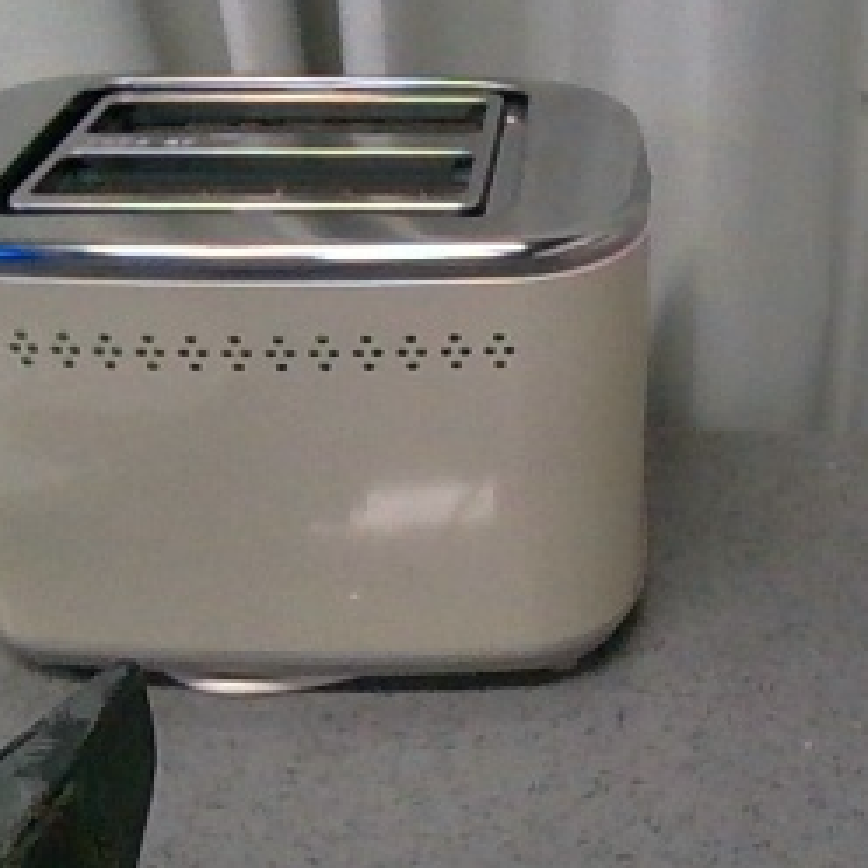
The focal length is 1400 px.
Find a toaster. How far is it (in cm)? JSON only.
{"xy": [281, 355], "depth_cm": 43.1}
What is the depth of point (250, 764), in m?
0.479
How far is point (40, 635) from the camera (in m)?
0.501
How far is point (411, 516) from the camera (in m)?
0.464
